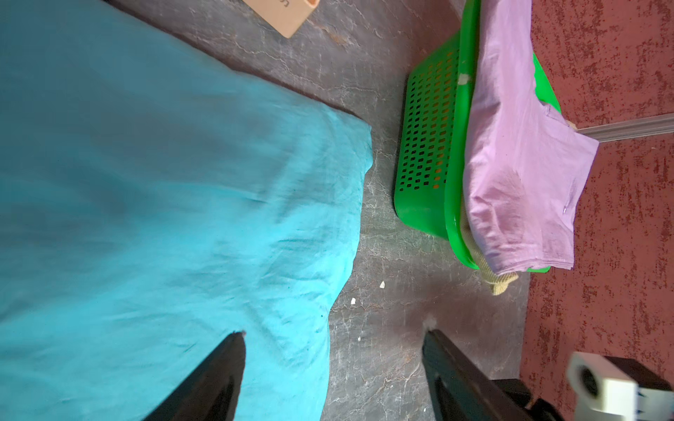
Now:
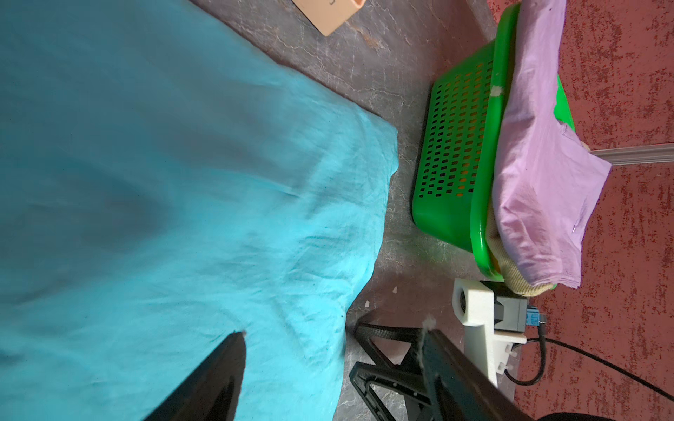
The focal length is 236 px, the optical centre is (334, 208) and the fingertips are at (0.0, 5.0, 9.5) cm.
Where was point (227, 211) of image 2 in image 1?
[191, 222]
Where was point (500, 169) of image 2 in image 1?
[468, 159]
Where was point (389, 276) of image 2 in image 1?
[374, 271]
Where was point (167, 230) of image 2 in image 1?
[130, 246]
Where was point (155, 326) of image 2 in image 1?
[125, 340]
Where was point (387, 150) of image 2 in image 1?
[359, 147]
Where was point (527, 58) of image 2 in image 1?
[490, 43]
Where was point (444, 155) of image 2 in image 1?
[420, 147]
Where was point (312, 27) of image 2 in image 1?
[272, 30]
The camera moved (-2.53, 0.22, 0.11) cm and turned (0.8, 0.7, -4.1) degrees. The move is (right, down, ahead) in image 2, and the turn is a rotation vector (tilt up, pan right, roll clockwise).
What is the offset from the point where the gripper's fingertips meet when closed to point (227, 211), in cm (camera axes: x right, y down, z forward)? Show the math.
Same point in image 1: (191, 222)
Lens distortion: small
Without the rotation = (191, 222) rotated by (-0.8, -0.7, 4.1) degrees = (186, 215)
Disparity in x = 186 − 227 = -41 px
Pixels from centre = 186 − 334 = -148 px
Depth = (focal length × move right − pixels from centre × move ahead) / disparity = (236 × (-2.53) − (-148) × 0.11) / (-41) = (-597.08 − (-16.28)) / (-41) = -580.8 / (-41) = 14.2 cm
Right of the camera = (x − centre x) × depth / focal length = (227 − 334) × 14.2 / 236 = -6.4 cm
Down from the camera = (y − centre y) × depth / focal length = (211 − 208) × 14.2 / 236 = 0.2 cm
Offset = (right, down, depth) − fingertips = (-6.4, 0.2, 14.2) − (0.0, 5.0, 9.5) = (-6.4, -4.8, 4.7) cm
Between the fingers? no
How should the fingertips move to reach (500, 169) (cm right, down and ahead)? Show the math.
Same point in image 1: (468, 159)
Lens distortion: small
Without the rotation = (468, 159) rotated by (-0.8, -0.7, 4.1) degrees = (467, 172)
Disparity in x = 467 − 500 = -33 px
Pixels from centre = 467 − 334 = 133 px
Depth = (focal length × move right − pixels from centre × move ahead) / disparity = (236 × (-2.53) − 133 × 0.11) / (-33) = (-597.08 − 14.63) / (-33) = -611.71 / (-33) = 18.5 cm
Right of the camera ≈ 13.0 cm
Down from the camera ≈ -2.8 cm
Offset = (right, down, depth) − fingertips = (13.0, -2.8, 18.5) − (0.0, 5.0, 9.5) = (13.0, -7.8, 9.0) cm
Between the fingers? no
